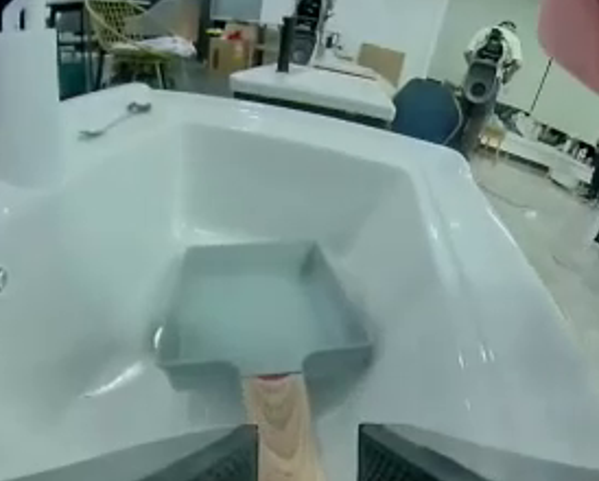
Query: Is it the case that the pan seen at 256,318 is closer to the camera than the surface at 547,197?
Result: yep
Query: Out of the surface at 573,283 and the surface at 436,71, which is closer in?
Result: the surface at 573,283
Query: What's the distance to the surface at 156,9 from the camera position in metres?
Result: 1.82 m
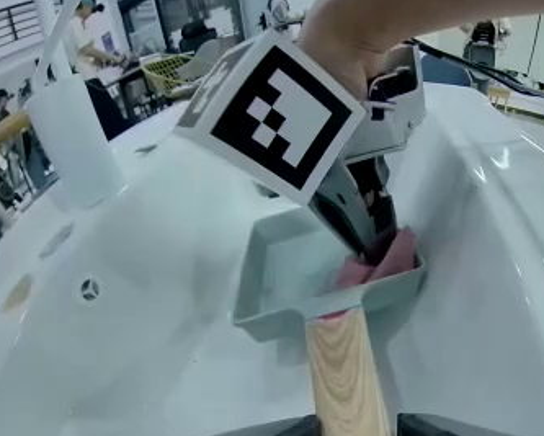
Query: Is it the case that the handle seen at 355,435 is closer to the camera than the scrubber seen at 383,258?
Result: yep
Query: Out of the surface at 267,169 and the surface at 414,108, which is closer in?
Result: the surface at 267,169
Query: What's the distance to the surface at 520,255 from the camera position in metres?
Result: 0.08 m
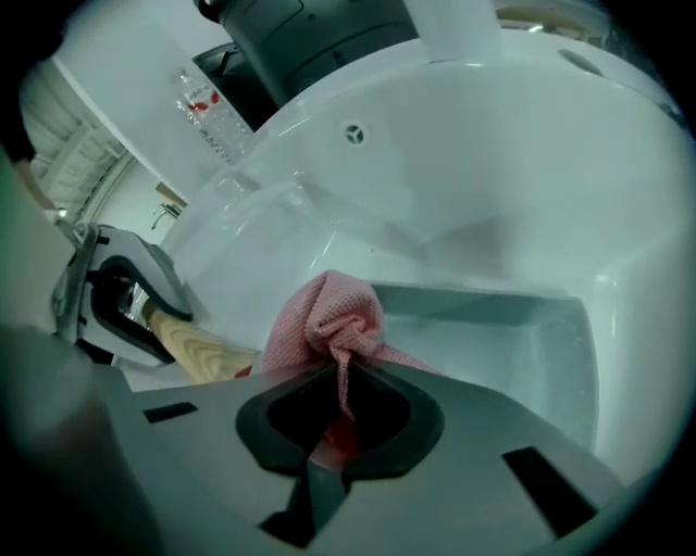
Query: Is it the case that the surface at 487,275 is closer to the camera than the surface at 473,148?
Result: nope
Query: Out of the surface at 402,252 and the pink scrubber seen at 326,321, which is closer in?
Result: the pink scrubber seen at 326,321
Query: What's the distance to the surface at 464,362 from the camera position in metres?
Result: 0.09 m
